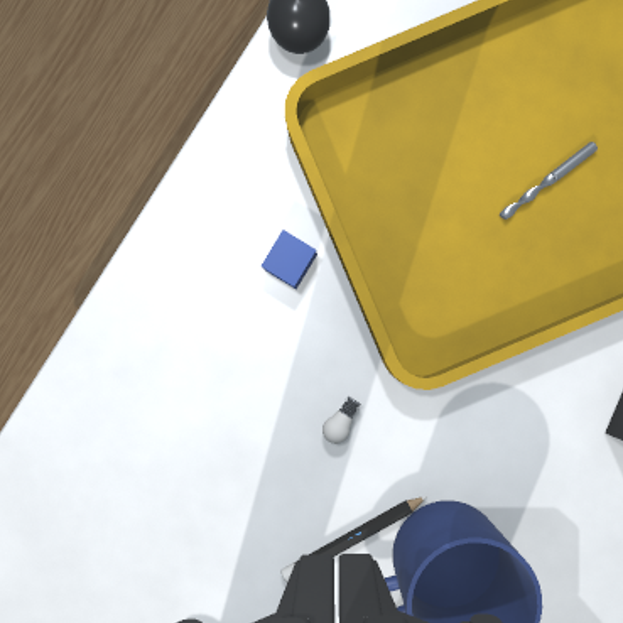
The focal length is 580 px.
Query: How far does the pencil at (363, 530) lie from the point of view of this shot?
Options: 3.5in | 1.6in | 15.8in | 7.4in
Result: 15.8in
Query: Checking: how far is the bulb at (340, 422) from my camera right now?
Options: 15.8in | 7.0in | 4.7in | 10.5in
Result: 15.8in
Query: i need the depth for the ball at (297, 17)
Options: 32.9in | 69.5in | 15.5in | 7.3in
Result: 15.5in
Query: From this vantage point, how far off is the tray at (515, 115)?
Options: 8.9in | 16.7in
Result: 16.7in
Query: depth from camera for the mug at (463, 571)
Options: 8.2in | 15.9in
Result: 15.9in
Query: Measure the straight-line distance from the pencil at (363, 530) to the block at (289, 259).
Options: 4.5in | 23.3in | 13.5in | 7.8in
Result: 7.8in
